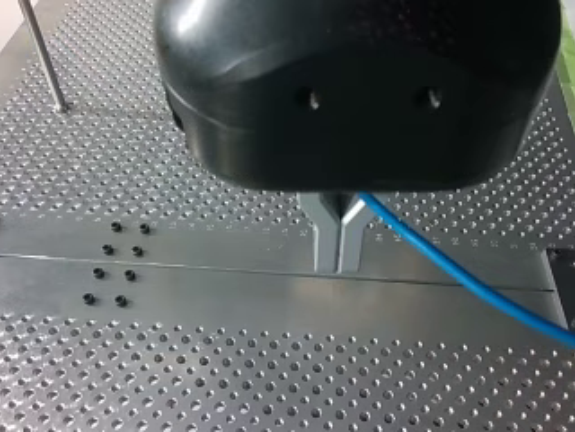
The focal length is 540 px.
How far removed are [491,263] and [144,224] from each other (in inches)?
14.24

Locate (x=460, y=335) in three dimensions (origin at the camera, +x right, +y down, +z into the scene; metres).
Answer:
(0.159, 0.110, 0.496)

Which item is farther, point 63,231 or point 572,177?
point 572,177

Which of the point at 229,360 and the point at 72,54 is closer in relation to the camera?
the point at 229,360

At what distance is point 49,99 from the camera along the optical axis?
28.60 inches

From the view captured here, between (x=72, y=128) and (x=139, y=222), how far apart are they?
18.8 centimetres

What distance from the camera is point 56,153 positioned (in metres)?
0.66

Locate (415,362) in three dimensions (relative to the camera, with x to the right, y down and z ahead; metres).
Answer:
(0.114, 0.130, 0.478)

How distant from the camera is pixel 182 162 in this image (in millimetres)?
648

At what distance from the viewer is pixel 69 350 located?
48.5 centimetres

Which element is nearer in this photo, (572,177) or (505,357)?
(505,357)

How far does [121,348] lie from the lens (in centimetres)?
48.5

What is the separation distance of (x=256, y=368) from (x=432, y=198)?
0.917ft

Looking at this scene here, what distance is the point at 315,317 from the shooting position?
0.51 metres

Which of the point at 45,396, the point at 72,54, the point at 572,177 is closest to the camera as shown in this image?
the point at 45,396

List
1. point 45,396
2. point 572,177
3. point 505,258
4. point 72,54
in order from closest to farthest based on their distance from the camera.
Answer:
point 45,396
point 505,258
point 572,177
point 72,54

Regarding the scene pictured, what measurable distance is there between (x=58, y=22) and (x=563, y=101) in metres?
0.74

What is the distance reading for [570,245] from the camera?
567 millimetres

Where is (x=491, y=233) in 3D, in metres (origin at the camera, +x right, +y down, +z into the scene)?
(0.217, 0.018, 0.579)

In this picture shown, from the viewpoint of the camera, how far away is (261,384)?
0.46 meters

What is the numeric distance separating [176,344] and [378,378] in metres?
0.18

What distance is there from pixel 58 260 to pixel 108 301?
0.254ft

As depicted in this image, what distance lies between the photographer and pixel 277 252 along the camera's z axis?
1.832 feet
